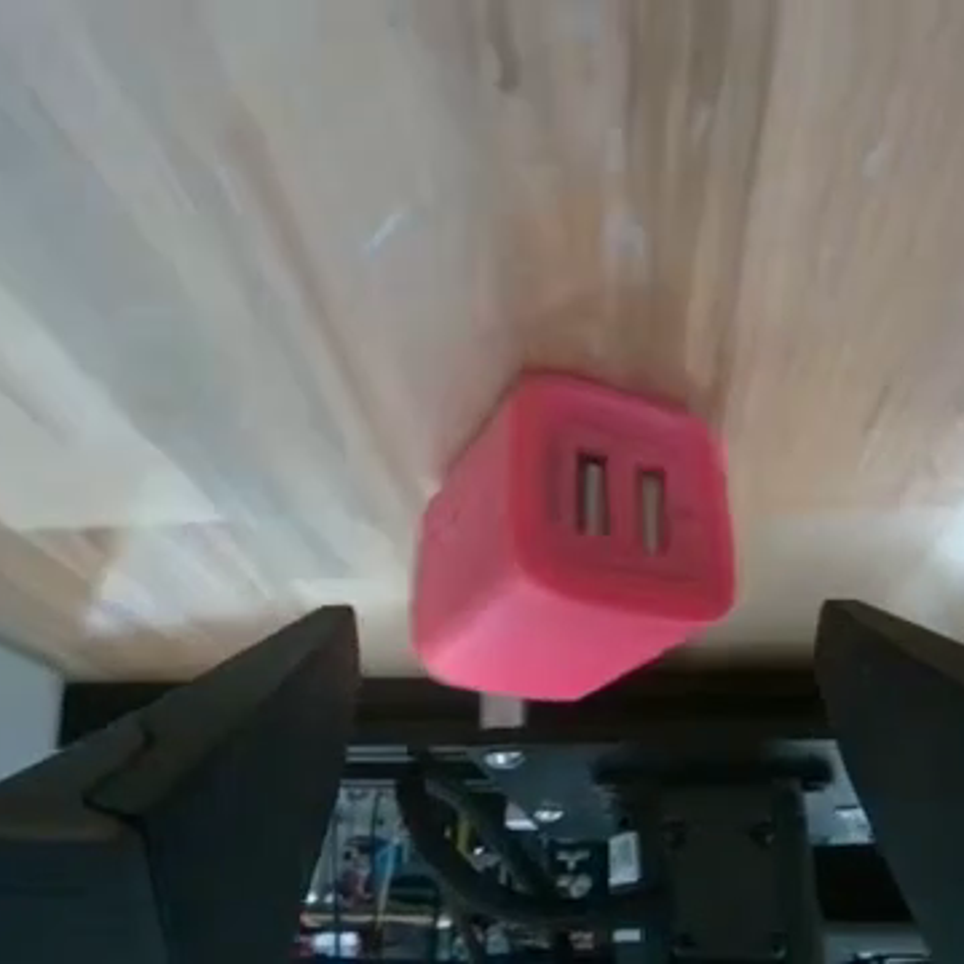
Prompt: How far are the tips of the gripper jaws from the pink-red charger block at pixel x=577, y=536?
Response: About 1.4 centimeters.

